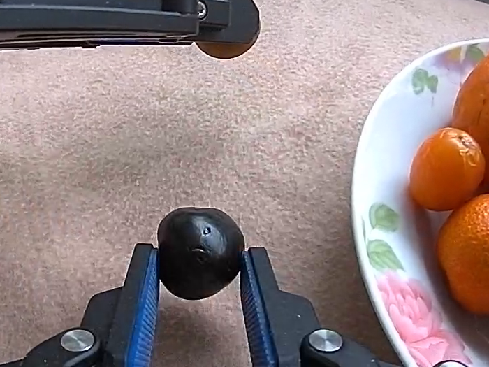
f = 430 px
Query: Camera-to-flowered plate at (x=385, y=240) range in cm?
Result: 12
Query: What's the depth to the dark plum at (x=198, y=254) in cm?
Result: 11
Query: Does the dark plum at (x=198, y=254) measure less than 5 centimetres from side to side?
Result: Yes.
